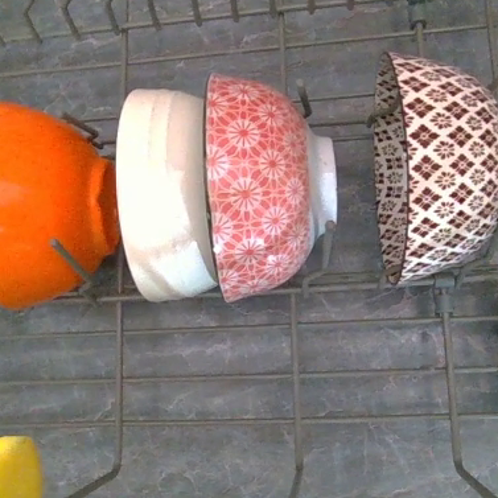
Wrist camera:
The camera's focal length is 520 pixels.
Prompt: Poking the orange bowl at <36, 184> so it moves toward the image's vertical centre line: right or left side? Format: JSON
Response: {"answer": "left"}

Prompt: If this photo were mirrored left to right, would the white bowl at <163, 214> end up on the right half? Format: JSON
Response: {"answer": "yes"}

